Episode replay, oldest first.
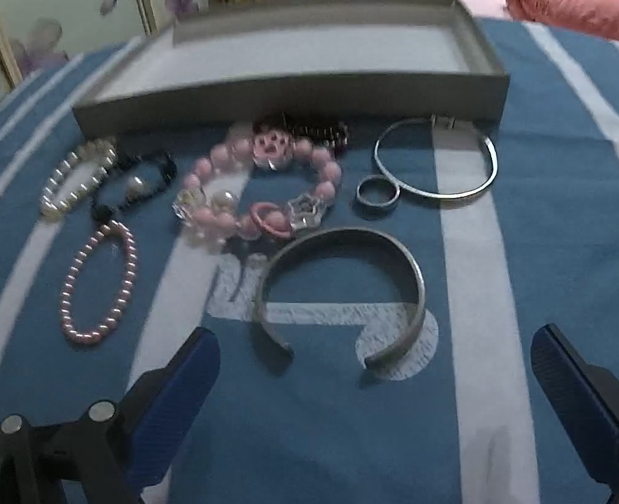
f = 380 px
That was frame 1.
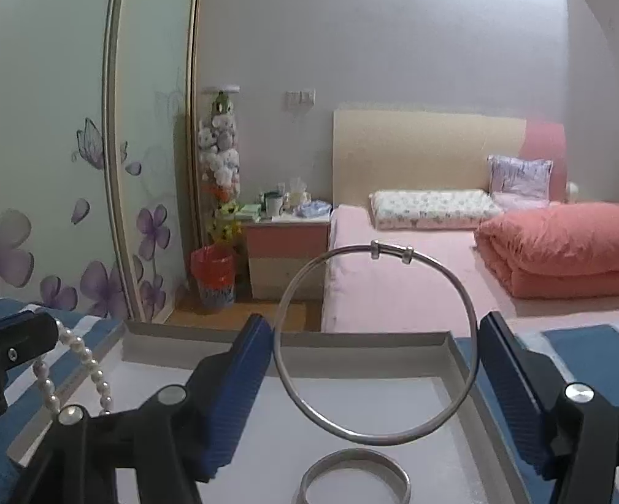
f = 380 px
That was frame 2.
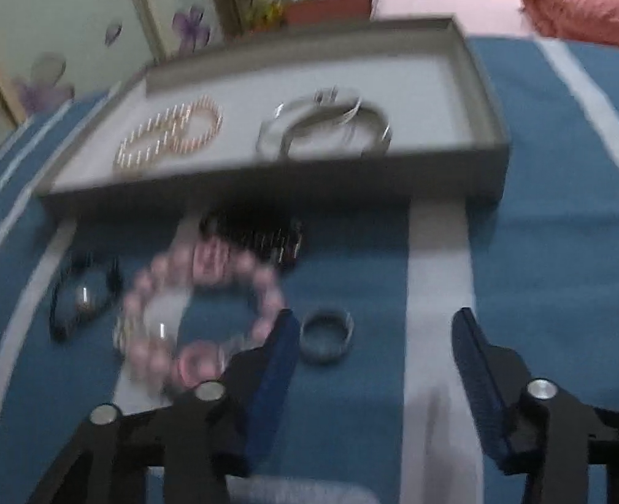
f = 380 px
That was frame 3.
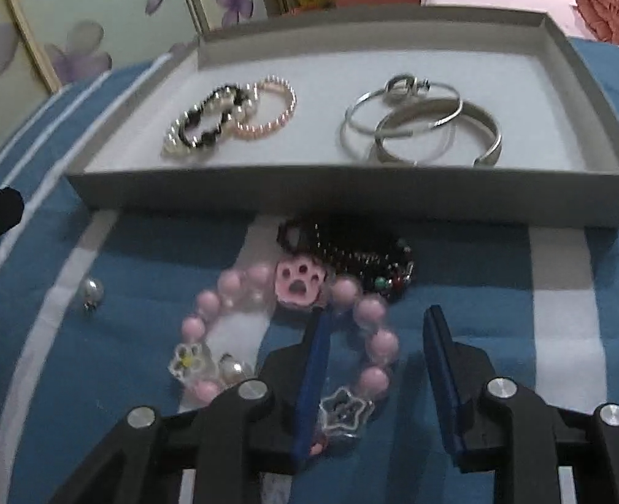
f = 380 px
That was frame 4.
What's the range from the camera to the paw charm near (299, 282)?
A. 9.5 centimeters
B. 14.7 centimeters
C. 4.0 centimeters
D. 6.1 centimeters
B. 14.7 centimeters

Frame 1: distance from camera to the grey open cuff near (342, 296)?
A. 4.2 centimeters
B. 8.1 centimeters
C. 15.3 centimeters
C. 15.3 centimeters

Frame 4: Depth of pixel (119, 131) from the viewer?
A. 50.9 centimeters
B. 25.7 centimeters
B. 25.7 centimeters

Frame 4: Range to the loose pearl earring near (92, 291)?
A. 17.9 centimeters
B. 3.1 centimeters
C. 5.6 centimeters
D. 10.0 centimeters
A. 17.9 centimeters

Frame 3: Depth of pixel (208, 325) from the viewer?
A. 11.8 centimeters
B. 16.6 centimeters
B. 16.6 centimeters

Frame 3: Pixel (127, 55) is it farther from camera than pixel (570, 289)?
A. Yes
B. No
A. Yes

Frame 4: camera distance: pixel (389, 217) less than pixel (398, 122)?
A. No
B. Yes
B. Yes

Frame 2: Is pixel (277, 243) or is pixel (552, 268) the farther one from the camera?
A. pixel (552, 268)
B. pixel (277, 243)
B. pixel (277, 243)

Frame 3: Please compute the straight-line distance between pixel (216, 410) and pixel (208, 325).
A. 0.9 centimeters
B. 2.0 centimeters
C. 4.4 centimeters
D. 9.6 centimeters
D. 9.6 centimeters

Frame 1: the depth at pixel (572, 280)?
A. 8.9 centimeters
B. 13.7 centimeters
B. 13.7 centimeters

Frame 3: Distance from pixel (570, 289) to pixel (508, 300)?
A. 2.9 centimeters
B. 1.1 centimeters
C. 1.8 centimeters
A. 2.9 centimeters

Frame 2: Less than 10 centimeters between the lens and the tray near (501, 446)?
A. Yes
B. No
B. No

